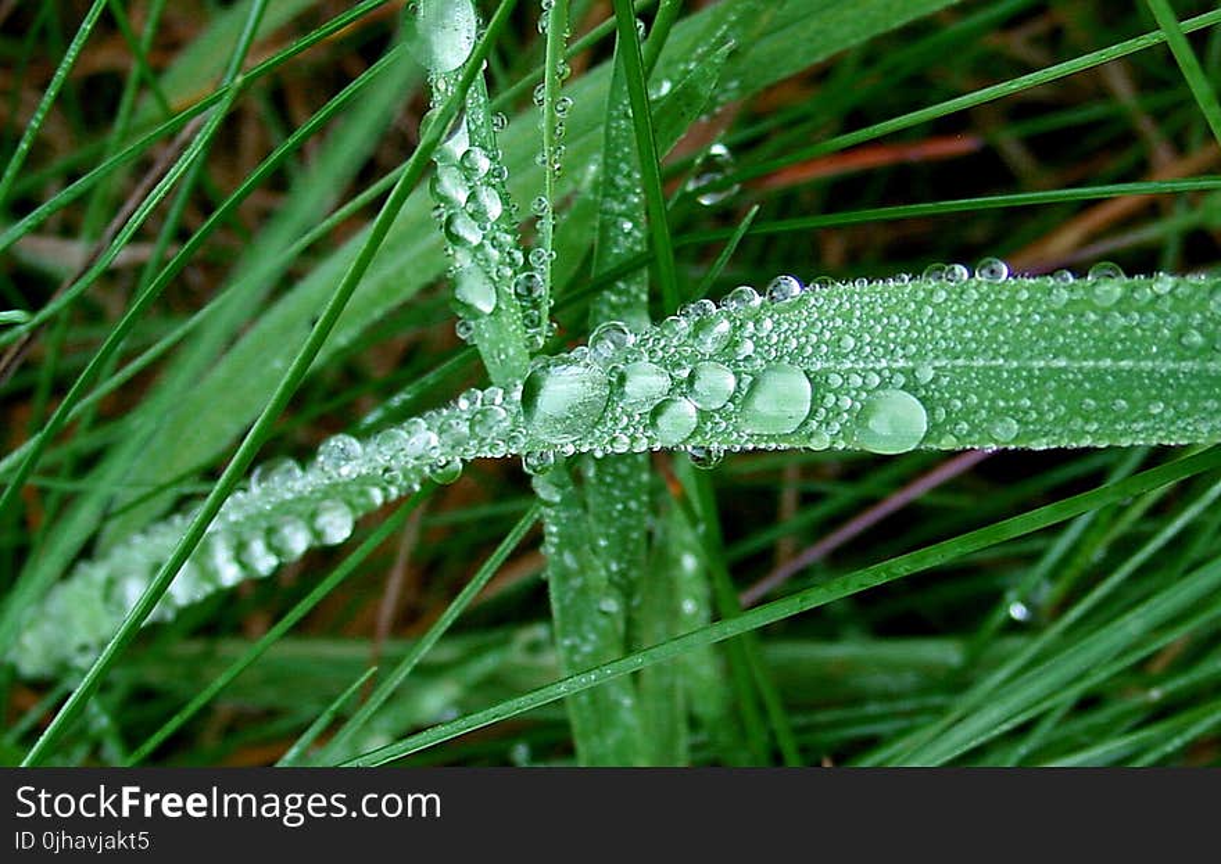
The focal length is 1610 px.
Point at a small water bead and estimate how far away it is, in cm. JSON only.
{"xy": [564, 400], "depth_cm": 6.5}
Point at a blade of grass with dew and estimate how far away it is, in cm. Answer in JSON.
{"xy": [280, 627], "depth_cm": 7.3}
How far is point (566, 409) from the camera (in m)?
0.065
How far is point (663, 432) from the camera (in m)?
0.065
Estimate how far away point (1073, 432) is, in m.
0.064
